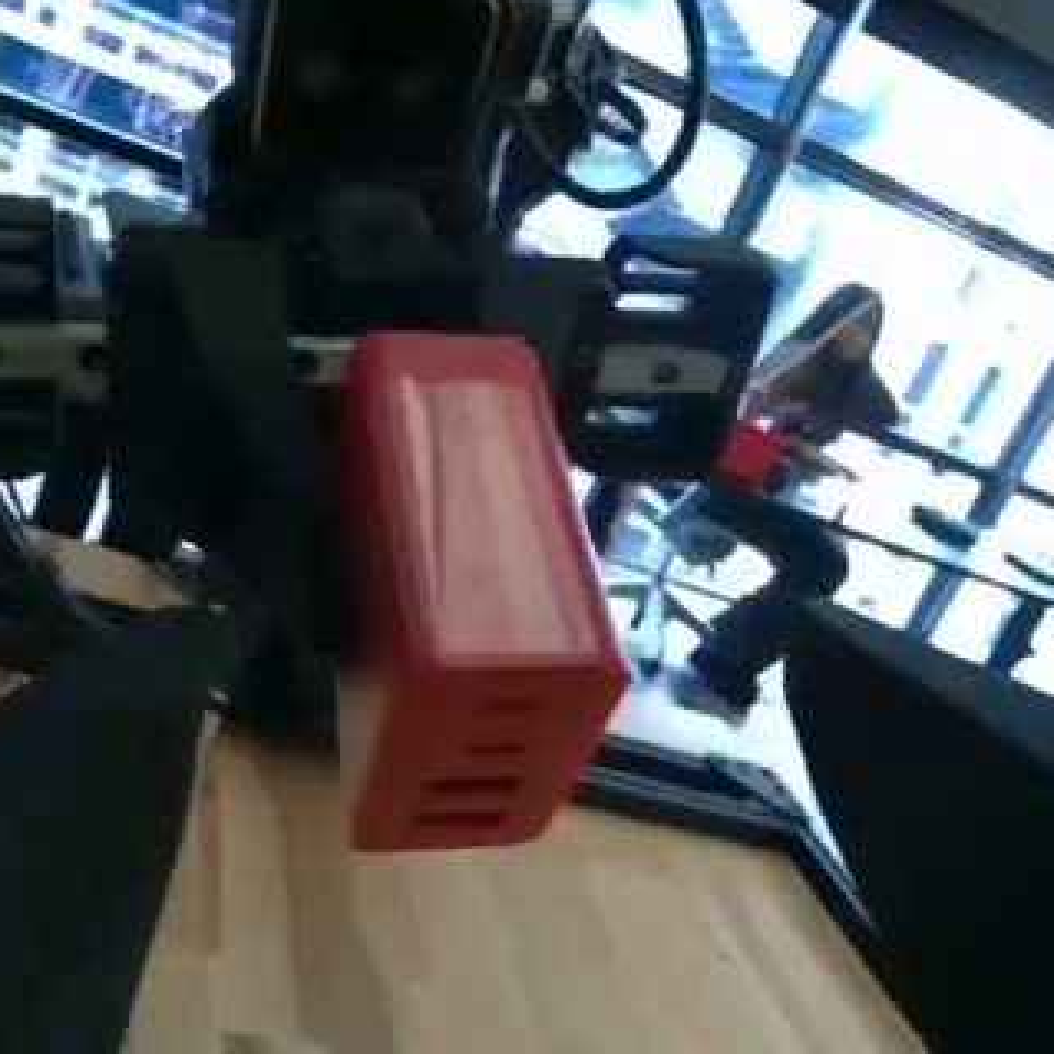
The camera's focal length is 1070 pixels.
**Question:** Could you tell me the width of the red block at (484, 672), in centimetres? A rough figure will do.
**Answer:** approx. 3 centimetres

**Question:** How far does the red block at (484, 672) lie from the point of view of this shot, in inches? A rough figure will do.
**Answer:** approx. 5 inches

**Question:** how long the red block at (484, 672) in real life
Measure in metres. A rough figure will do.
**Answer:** approx. 0.07 metres

